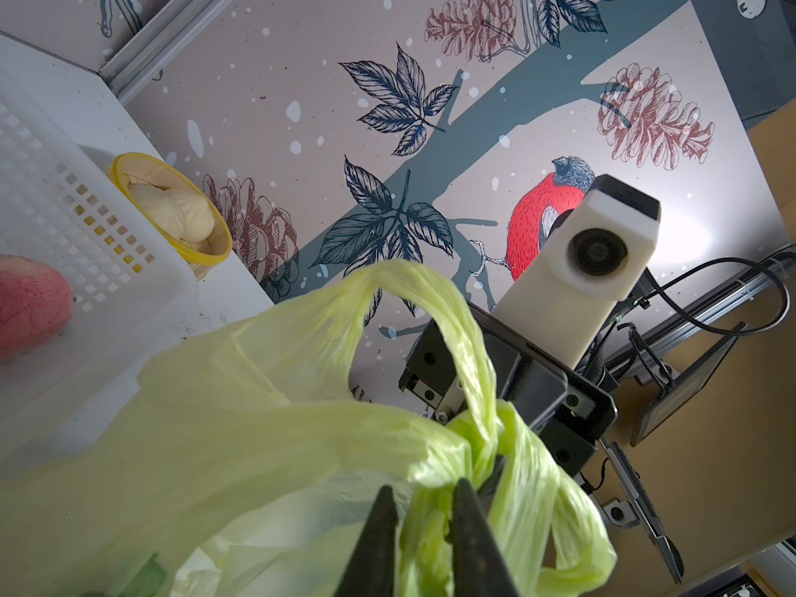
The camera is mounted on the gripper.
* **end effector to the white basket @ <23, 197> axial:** 24.2 cm
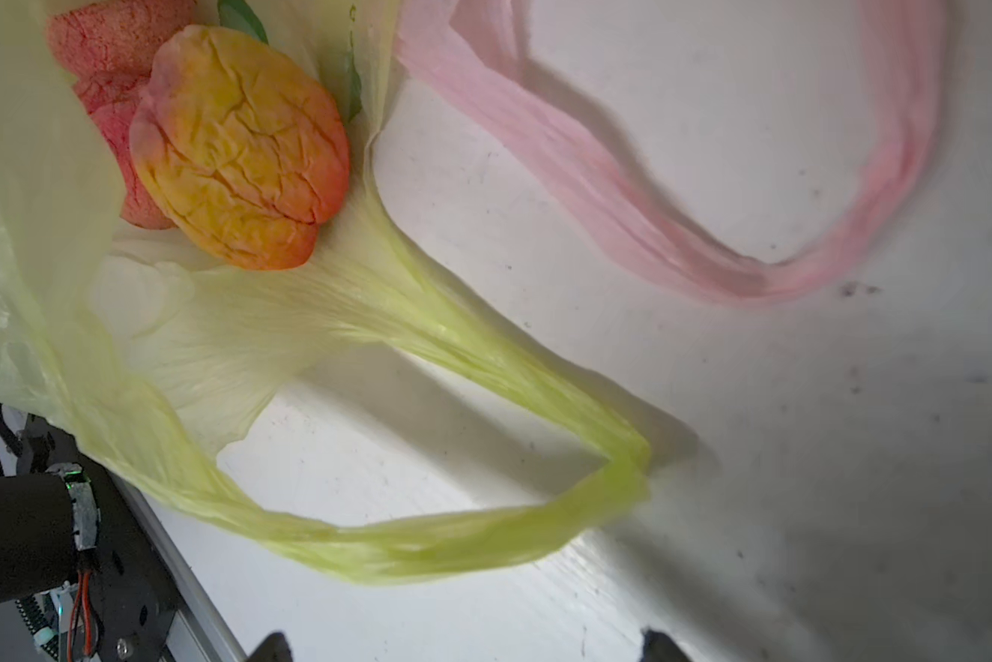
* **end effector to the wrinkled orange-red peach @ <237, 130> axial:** 10.3 cm
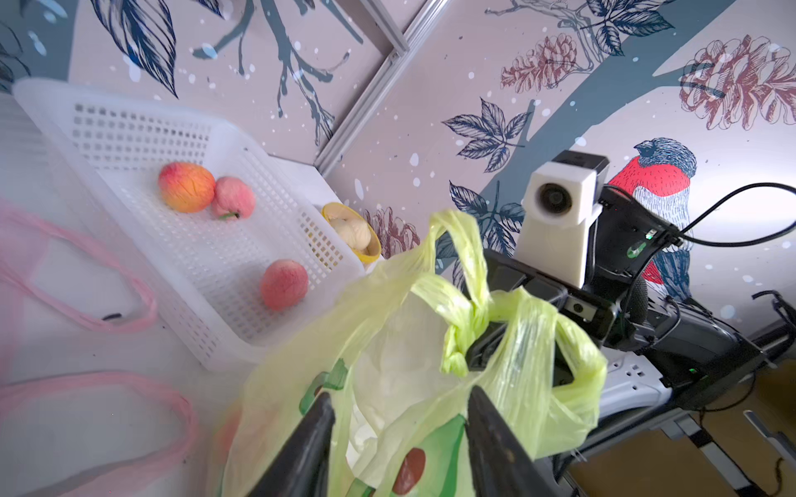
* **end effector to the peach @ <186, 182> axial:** 31.0 cm
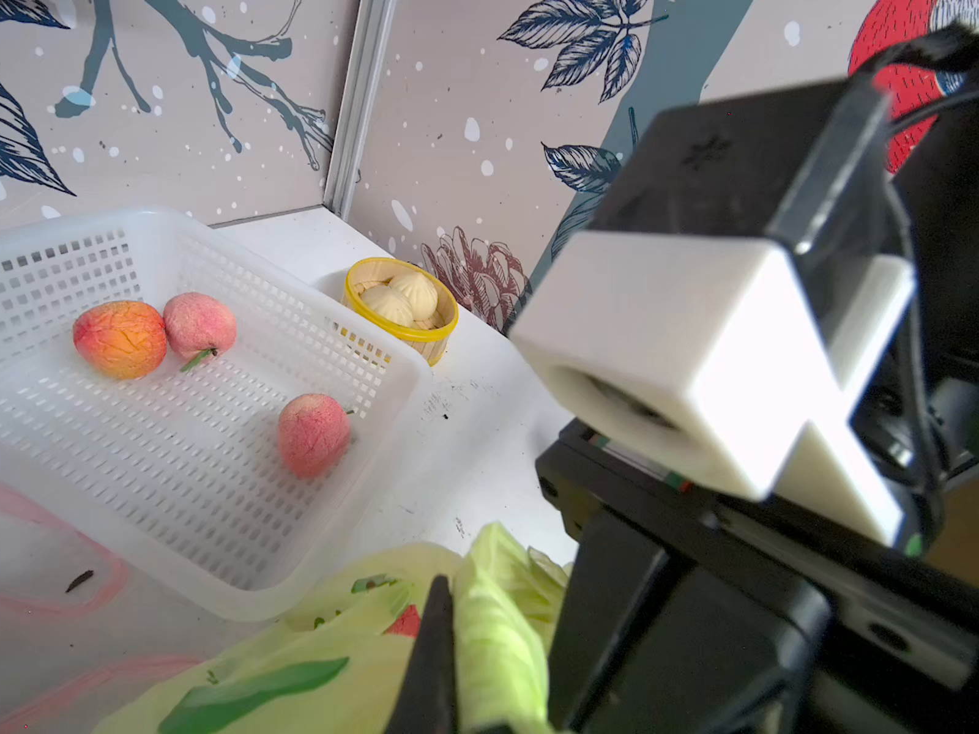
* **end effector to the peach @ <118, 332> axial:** 26.3 cm
